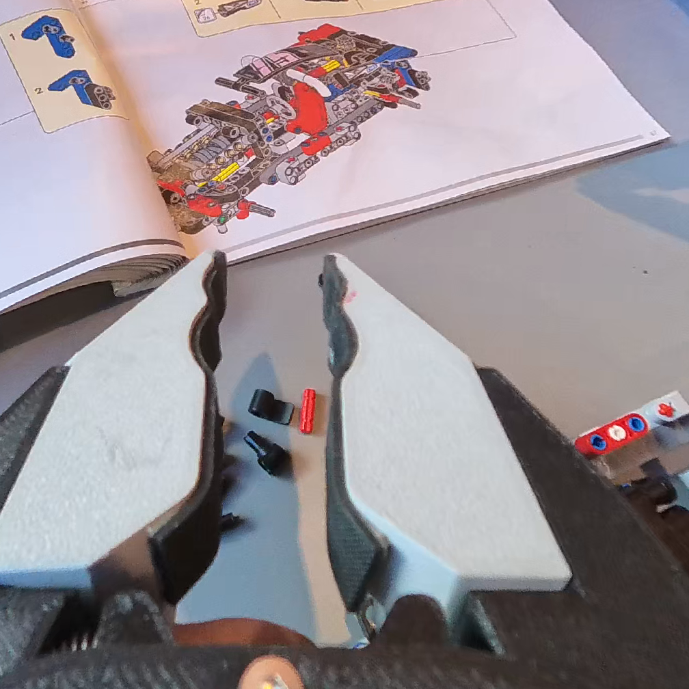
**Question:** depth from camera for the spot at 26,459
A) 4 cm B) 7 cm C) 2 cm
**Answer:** B

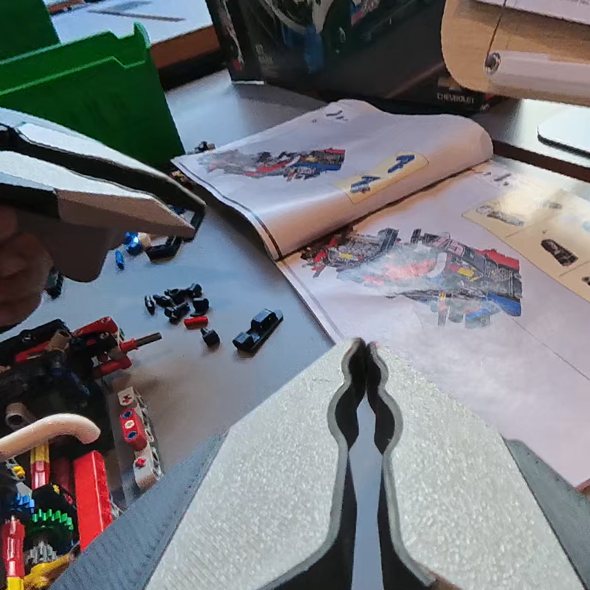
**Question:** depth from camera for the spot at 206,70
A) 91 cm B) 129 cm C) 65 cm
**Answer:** A

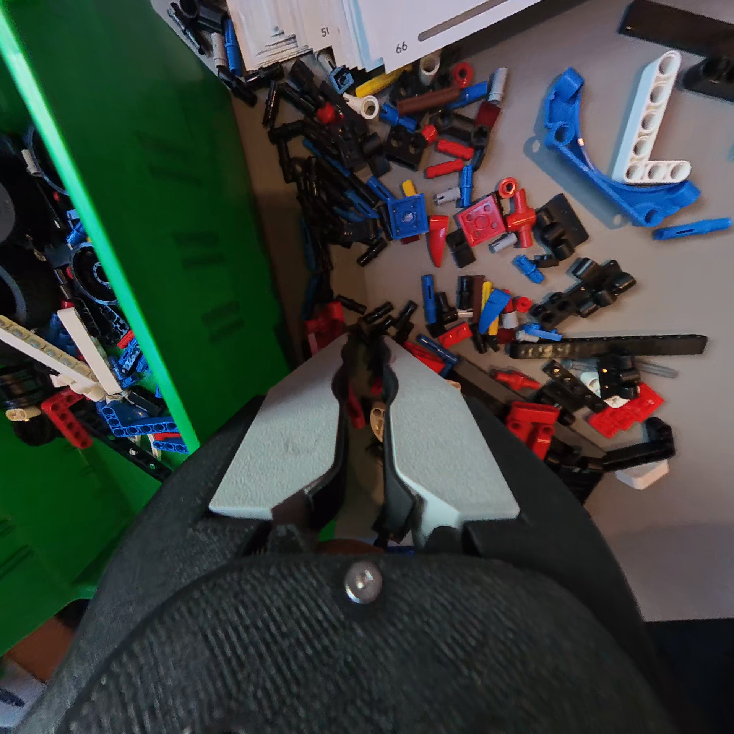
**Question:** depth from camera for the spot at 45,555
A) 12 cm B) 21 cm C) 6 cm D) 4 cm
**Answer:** B

